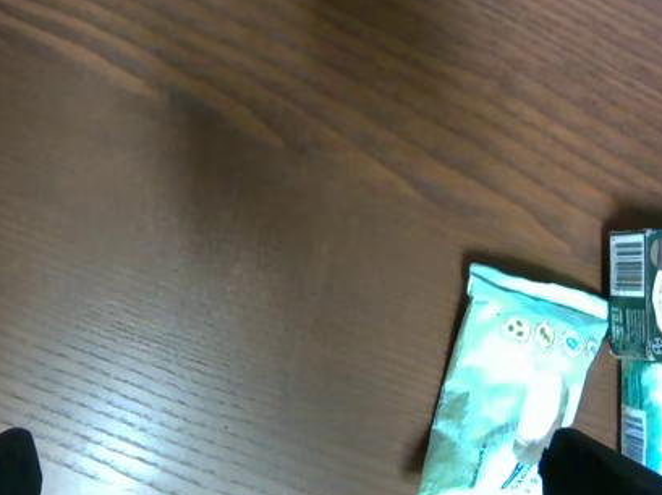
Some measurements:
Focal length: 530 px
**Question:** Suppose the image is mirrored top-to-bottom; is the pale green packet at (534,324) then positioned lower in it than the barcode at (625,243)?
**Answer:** no

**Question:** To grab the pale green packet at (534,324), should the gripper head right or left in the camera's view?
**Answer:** right

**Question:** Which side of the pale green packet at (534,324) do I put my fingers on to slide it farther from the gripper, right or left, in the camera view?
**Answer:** left

